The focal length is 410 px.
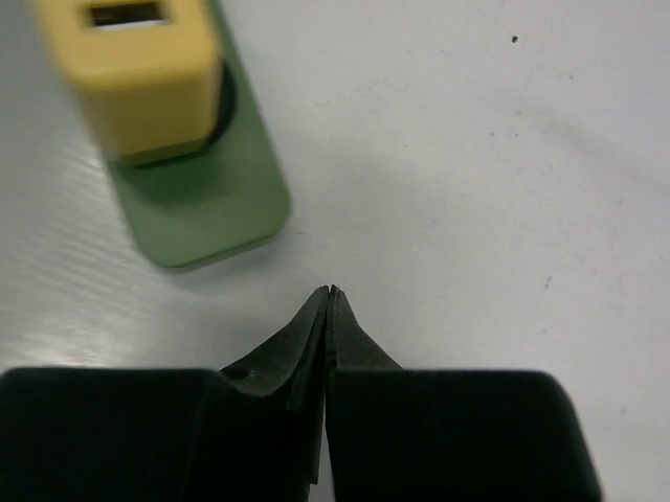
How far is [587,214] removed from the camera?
0.636 ft

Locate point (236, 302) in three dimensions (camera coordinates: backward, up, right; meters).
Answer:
(-0.136, -0.018, -0.035)

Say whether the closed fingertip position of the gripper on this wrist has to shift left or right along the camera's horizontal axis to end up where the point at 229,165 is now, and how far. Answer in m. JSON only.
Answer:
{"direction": "left", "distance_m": 0.026}

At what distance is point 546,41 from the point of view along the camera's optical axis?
0.637ft

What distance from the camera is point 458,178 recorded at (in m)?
0.17

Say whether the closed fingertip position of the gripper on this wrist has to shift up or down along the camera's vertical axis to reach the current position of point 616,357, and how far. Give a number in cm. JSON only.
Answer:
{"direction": "down", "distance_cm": 3.3}

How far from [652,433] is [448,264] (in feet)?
0.45

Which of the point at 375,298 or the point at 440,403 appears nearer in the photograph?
the point at 440,403

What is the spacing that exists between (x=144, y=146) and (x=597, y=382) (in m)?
0.21

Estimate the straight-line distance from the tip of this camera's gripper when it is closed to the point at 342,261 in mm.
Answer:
15

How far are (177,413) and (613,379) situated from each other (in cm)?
21.8

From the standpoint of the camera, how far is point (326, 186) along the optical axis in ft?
0.51

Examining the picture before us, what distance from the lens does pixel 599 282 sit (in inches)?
7.60

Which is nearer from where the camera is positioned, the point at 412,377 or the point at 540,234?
the point at 412,377

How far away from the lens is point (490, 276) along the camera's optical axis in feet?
0.57

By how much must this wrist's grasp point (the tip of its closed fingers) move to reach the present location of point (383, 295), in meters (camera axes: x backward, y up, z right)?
(-0.009, 0.001, 0.021)

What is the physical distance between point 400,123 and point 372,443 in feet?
0.50

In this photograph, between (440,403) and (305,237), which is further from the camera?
(305,237)

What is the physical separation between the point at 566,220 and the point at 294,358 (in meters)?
0.16

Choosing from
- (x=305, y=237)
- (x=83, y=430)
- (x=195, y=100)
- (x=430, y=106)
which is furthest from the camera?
(x=430, y=106)

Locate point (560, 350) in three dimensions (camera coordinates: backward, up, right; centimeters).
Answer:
(-18.3, -4.6, 9.8)

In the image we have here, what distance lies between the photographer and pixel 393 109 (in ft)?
0.54

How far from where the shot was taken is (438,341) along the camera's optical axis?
0.538 ft

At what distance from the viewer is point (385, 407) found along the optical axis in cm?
3.2

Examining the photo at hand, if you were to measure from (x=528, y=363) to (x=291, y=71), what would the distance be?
155 millimetres

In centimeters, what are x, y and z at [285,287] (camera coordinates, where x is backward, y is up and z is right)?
(-14.5, -1.3, -2.0)

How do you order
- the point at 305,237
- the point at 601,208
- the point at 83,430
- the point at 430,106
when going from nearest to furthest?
the point at 83,430
the point at 305,237
the point at 430,106
the point at 601,208
